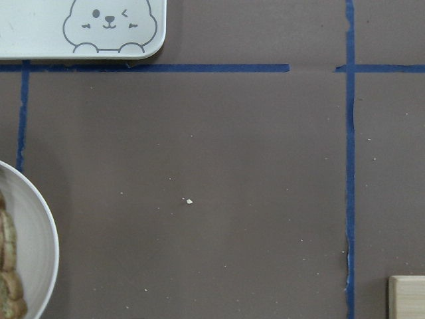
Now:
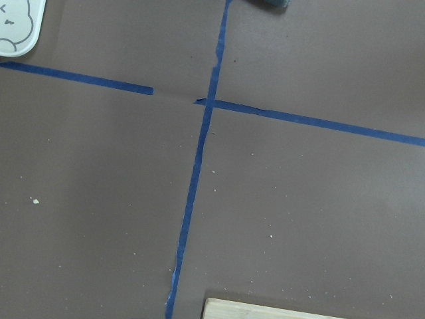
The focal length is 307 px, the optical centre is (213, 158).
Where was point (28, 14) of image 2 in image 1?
[150, 14]
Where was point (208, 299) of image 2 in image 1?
[392, 277]
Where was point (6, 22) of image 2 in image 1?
[130, 26]
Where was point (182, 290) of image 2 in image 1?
[360, 272]
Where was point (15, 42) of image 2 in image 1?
[142, 44]
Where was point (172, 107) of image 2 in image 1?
[312, 80]
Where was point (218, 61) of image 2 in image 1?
[351, 25]
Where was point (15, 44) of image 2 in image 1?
[142, 46]
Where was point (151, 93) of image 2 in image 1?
[288, 70]
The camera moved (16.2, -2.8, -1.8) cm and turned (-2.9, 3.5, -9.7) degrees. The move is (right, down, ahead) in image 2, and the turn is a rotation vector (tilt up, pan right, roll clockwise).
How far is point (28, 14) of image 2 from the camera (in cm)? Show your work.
In image 1: (150, 14)
Lens distortion: small
Corrected for the turn = (150, 14) rotated by (2.9, -3.5, 9.7) degrees = (156, -18)
Disparity in x = 156 - 28 = 128 px
Pixels from centre = 156 - 213 = -57 px
Depth = (focal length * move right - pixels from centre * move ahead) / disparity = (307 * 16.2 - (-57) * (-1.8)) / 128 = (4973.4 - 102.6) / 128 = 4870.8 / 128 = 38.1 cm
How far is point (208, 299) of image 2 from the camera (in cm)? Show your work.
In image 1: (392, 277)
Lens distortion: small
Corrected for the turn = (392, 277) rotated by (2.9, -3.5, 9.7) degrees = (345, 282)
Disparity in x = 345 - 208 = 137 px
Pixels from centre = 345 - 213 = 132 px
Depth = (focal length * move right - pixels from centre * move ahead) / disparity = (307 * 16.2 - 132 * (-1.8)) / 137 = (4973.4 - (-237.6)) / 137 = 5211 / 137 = 38.0 cm
